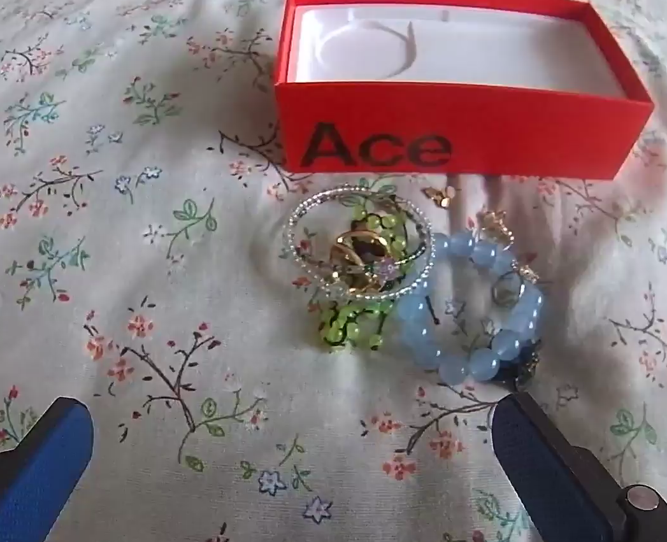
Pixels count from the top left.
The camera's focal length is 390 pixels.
How much distance lies between the surface at (432, 49) and the surface at (328, 69), point to point?
A) 0.057 m
B) 0.121 m
C) 0.013 m
D) 0.027 m
=> A
I need to know: is the surface at (535, 193) over 0.13 m from the camera?
A) No
B) Yes
=> B
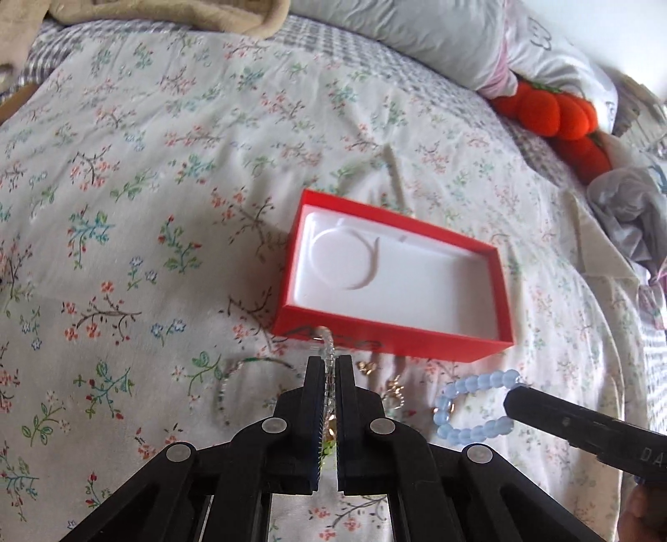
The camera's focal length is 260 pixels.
How much distance lies between the surface at (99, 369) and the surface at (430, 414), point to point?
A) 0.244 m
B) 0.090 m
C) 0.054 m
D) 0.148 m
=> A
I need to know: is the surface at (430, 414) over 0.1 m from the camera?
A) Yes
B) No
=> A
